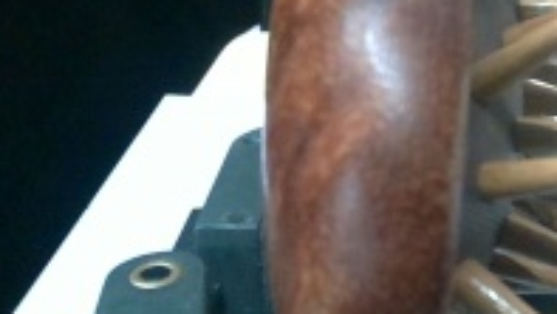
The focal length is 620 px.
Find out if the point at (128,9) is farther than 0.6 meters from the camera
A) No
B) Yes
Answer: B
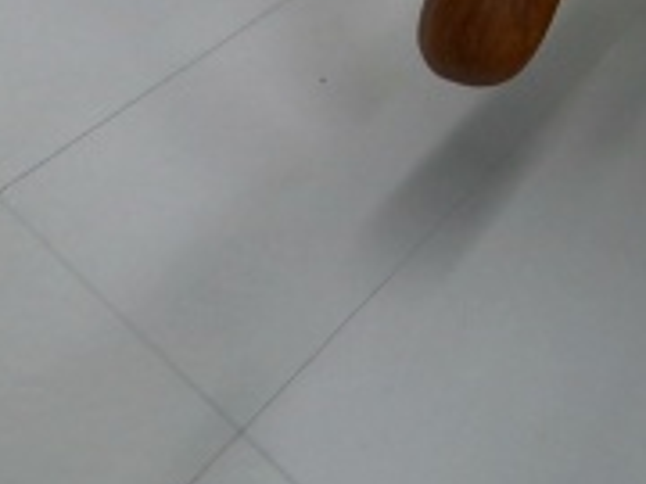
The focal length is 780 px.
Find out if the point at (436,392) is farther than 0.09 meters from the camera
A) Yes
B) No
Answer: A
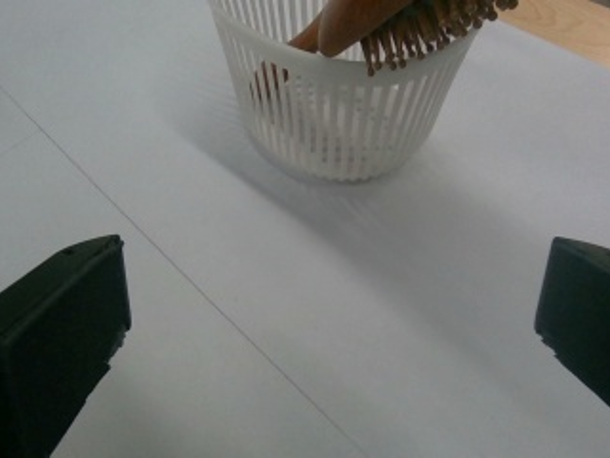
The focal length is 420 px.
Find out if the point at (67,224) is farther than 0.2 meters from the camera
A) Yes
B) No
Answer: A
